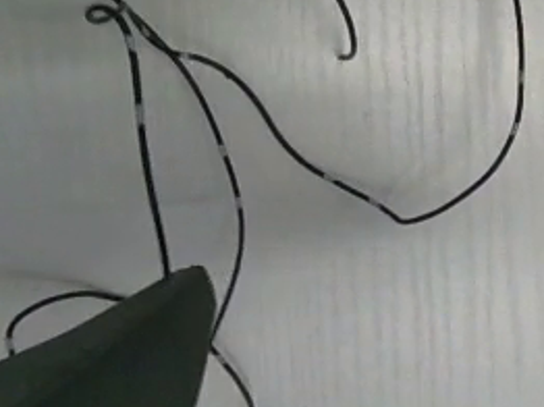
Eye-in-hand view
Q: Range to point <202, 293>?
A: 155 mm
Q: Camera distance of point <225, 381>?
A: 224 mm
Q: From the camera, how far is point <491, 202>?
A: 218 mm
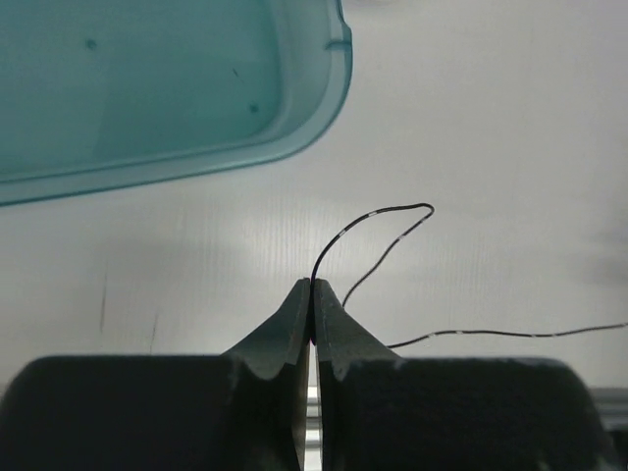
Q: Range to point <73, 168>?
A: 310 mm
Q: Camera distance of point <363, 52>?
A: 360 mm
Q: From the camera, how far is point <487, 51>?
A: 389 mm
